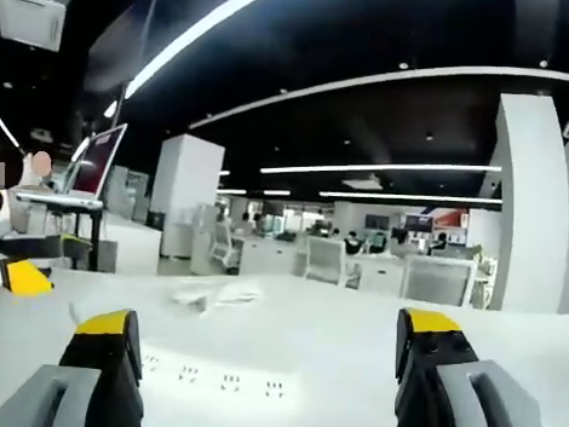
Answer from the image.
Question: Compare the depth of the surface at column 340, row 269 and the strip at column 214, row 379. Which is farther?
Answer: the surface at column 340, row 269

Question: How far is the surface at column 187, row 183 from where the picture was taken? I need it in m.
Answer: roughly 4.26 m

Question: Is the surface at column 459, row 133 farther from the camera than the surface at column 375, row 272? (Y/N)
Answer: Y

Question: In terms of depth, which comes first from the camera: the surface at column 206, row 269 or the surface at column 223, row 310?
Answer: the surface at column 223, row 310

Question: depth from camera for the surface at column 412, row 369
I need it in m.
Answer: roughly 0.08 m

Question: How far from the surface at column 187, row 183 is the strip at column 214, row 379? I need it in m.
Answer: roughly 4.41 m

